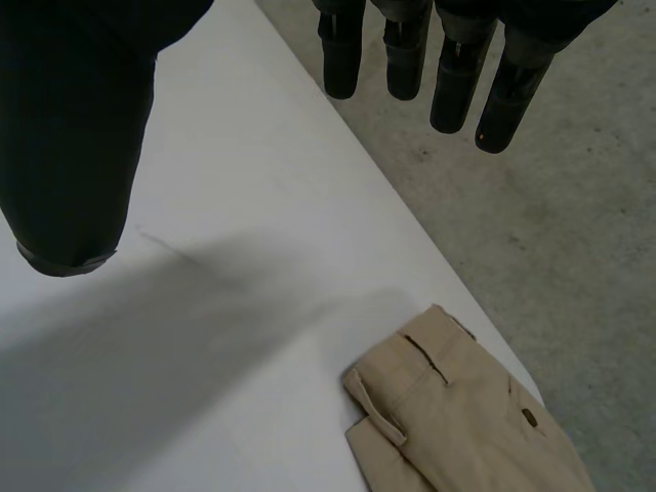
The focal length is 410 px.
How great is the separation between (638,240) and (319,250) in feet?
1.584

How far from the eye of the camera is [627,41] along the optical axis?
1.734 ft

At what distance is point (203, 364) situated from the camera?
22.4 centimetres

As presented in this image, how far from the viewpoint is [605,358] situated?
61.3 centimetres

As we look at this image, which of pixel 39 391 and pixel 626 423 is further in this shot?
pixel 626 423

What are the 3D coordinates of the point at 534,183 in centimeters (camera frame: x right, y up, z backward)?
(31.9, 8.9, -61.0)

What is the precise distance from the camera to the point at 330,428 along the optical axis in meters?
0.265

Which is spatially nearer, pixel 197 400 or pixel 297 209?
pixel 197 400

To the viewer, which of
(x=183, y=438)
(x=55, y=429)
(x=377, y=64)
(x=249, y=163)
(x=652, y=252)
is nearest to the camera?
(x=55, y=429)

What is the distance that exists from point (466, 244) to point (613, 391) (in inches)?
12.30

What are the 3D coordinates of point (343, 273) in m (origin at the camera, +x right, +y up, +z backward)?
(0.019, -0.030, -0.397)

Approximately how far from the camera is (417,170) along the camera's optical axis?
68.4 cm

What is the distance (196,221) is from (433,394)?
20.3 cm

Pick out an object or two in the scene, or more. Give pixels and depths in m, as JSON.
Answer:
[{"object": "desk", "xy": [226, 204], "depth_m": 0.323}, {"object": "khaki garment", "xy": [462, 419], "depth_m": 0.268}]

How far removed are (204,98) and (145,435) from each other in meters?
0.314

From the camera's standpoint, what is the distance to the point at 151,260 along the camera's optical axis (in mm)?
239

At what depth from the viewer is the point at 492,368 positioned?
365 mm

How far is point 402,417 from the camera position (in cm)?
26.1
